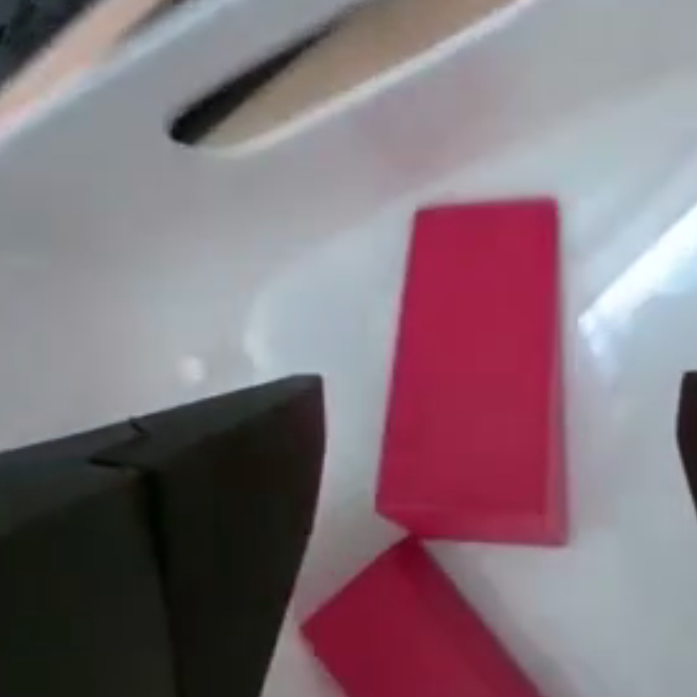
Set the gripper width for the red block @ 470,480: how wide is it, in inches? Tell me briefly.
The physical width of the red block @ 470,480 comes out to 1.2in.
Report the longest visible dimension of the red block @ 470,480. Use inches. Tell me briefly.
At its longest, the red block @ 470,480 measures roughly 2.5in.
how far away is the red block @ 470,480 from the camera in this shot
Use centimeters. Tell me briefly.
The red block @ 470,480 lies at roughly 15.0cm from the camera.
